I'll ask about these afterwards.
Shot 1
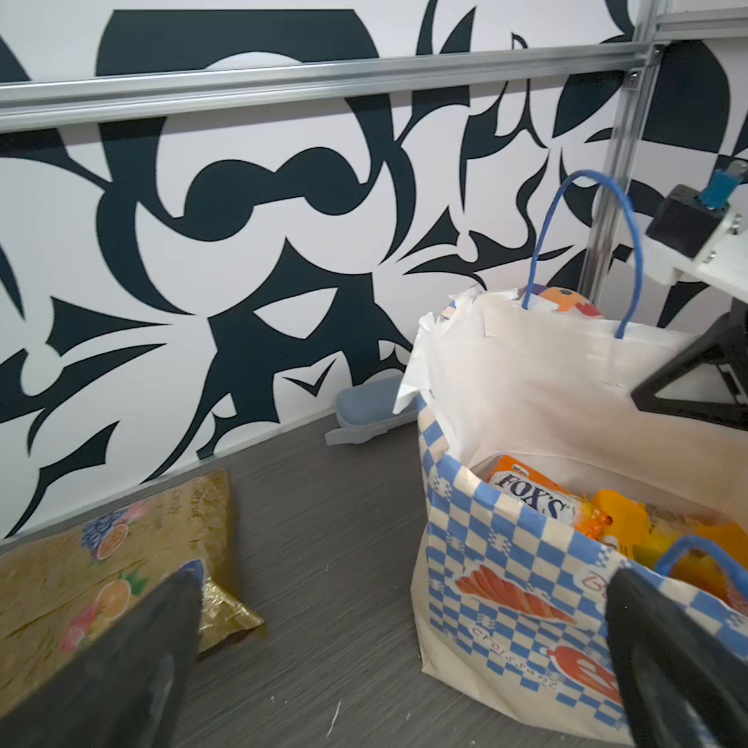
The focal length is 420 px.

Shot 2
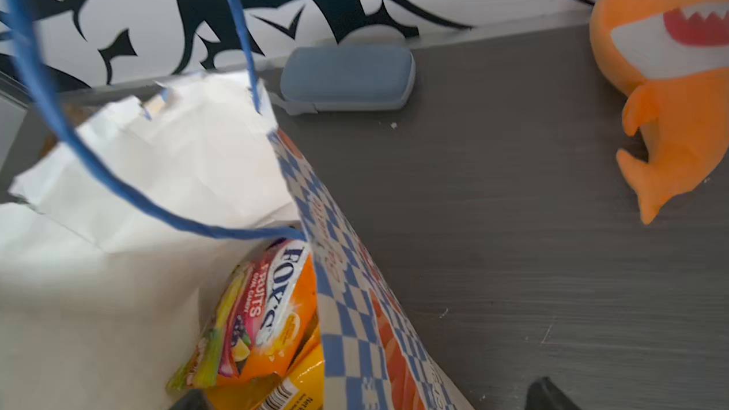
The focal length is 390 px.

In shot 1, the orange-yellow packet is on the right.
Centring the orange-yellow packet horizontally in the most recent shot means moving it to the right.
